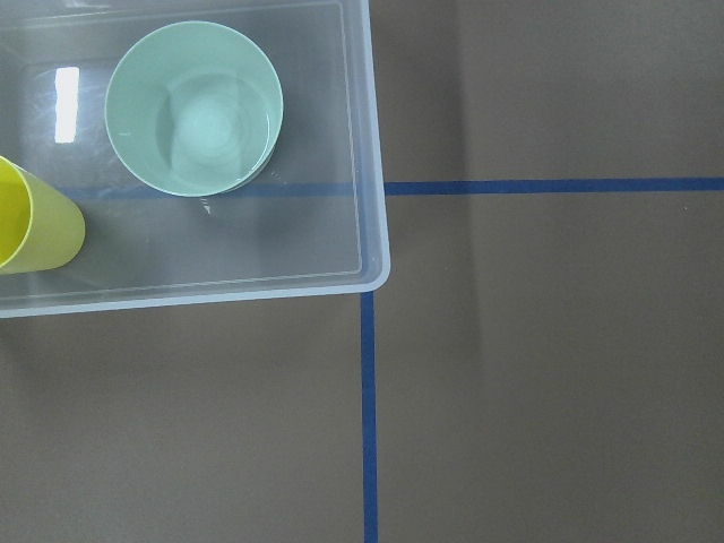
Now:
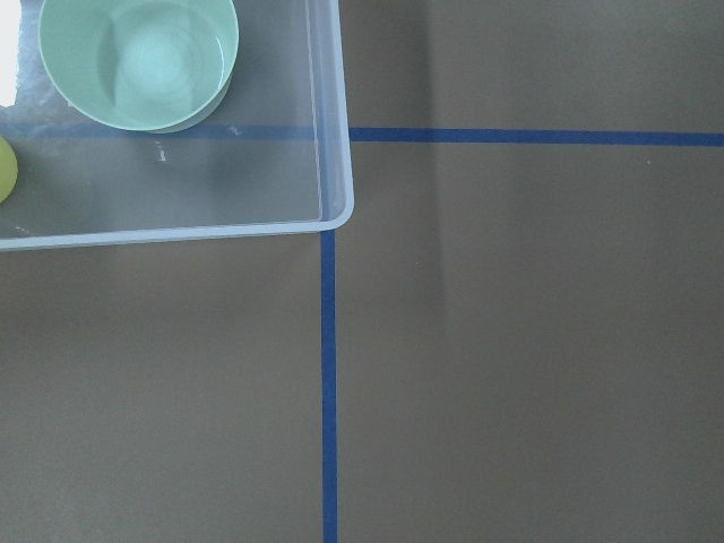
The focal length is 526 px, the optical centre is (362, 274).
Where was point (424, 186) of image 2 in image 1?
[460, 236]
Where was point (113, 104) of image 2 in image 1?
[170, 169]
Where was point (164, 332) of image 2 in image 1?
[215, 378]
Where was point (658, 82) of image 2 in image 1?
[694, 128]
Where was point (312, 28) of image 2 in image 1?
[351, 92]
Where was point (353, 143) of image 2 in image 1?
[390, 199]
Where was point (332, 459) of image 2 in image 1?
[372, 503]
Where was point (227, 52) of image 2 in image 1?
[273, 120]
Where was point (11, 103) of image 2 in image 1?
[79, 169]
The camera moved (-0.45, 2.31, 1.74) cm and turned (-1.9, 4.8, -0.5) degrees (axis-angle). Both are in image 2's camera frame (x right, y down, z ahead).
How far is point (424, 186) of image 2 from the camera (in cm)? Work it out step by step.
In image 1: (460, 236)
Lens distortion: small
Corrected for the turn = (460, 236) rotated by (1.9, -4.8, 0.5) degrees = (416, 220)
Shift in y = 220 - 186 = 34 px
Pixels from centre = 220 - 274 = -54 px
Depth = (focal length * move down - pixels from centre * move ahead) / shift = (526 * 2.31 - (-54) * 1.74) / 34 = (1215.06 - (-93.96)) / 34 = 1309.02 / 34 = 38.5 cm
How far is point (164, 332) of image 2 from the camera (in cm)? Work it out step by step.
In image 1: (215, 378)
Lens distortion: small
Corrected for the turn = (215, 378) rotated by (1.9, -4.8, 0.5) degrees = (166, 361)
Shift in y = 361 - 332 = 29 px
Pixels from centre = 361 - 274 = 87 px
Depth = (focal length * move down - pixels from centre * move ahead) / shift = (526 * 2.31 - 87 * 1.74) / 29 = (1215.06 - 151.38) / 29 = 1063.68 / 29 = 36.7 cm
